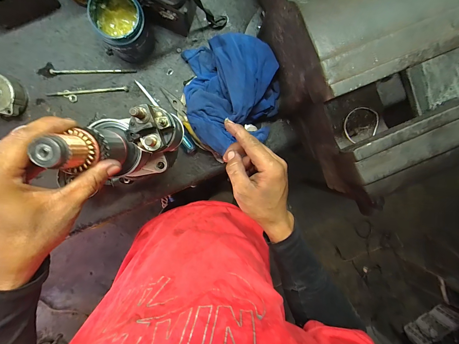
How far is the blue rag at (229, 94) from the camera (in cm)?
45.8
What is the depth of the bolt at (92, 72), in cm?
48.3
